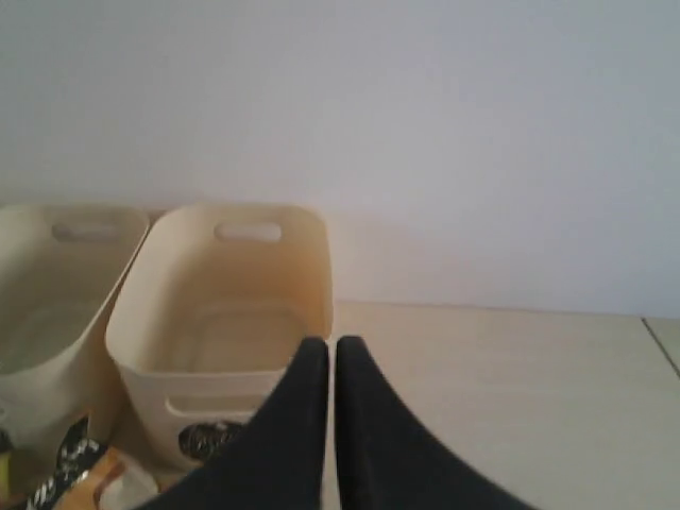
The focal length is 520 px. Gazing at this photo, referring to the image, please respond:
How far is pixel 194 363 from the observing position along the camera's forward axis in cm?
56.4

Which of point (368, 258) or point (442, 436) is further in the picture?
point (368, 258)

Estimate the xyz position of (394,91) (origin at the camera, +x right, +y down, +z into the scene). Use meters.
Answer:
(0.053, -0.135, 0.499)

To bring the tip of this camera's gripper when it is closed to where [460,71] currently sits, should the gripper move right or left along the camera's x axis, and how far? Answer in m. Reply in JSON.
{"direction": "right", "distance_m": 0.113}

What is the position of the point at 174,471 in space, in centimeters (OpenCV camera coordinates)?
(-14.3, 20.8, 46.2)

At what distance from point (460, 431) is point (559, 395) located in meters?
0.12

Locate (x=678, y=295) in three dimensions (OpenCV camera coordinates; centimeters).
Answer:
(40.2, 7.4, 62.5)

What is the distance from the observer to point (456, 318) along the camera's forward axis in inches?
25.25

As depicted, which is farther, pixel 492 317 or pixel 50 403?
pixel 492 317

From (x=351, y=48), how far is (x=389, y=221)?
0.19 metres

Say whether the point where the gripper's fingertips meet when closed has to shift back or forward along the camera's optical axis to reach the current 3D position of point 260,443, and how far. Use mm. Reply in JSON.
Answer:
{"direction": "back", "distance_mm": 46}

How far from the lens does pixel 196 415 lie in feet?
1.33

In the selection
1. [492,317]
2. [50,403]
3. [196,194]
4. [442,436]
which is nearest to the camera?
[50,403]

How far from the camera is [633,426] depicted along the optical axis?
1.697 feet

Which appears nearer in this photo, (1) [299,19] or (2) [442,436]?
(1) [299,19]

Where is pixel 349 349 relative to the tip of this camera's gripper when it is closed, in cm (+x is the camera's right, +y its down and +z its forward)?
(0.3, -0.8, -1.2)

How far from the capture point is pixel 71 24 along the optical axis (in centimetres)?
47.8

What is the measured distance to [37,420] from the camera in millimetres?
409

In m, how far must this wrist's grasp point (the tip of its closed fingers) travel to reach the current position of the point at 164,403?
0.32

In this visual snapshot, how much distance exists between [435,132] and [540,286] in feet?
0.80

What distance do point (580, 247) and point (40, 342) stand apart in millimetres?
610

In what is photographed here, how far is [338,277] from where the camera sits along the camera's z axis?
637 mm

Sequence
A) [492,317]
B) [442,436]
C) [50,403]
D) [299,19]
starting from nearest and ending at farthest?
[50,403] < [299,19] < [442,436] < [492,317]

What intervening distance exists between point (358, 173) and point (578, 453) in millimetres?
340

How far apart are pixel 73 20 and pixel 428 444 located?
52.2cm

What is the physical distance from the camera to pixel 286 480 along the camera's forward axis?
6.4cm

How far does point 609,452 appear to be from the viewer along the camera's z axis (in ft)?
1.62
